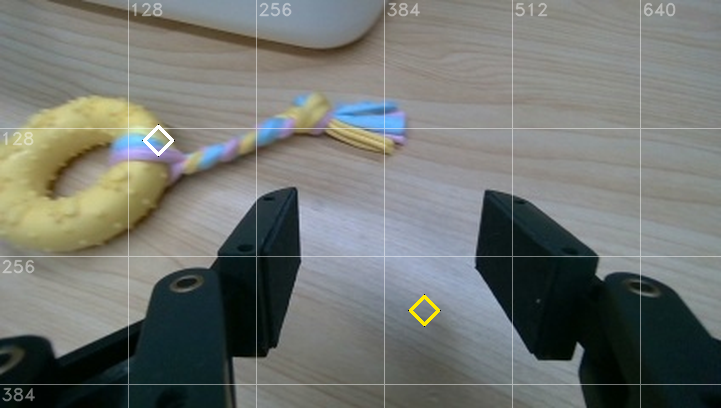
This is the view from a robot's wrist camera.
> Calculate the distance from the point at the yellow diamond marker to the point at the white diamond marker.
11.8 cm.
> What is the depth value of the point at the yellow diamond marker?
12.7 cm.
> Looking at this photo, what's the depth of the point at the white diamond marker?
14.2 cm.
